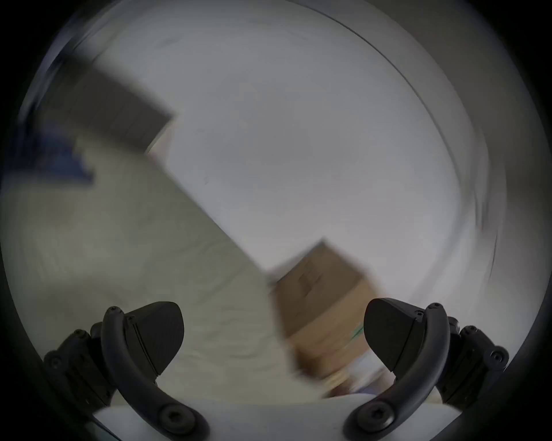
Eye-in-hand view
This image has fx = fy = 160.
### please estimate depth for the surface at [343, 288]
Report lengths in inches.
26.0

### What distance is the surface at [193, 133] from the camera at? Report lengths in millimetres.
1005

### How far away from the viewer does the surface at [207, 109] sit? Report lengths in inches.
38.8

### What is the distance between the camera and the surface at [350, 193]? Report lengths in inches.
45.6

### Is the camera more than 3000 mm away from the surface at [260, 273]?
no

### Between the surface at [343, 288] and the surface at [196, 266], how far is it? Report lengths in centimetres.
62.7

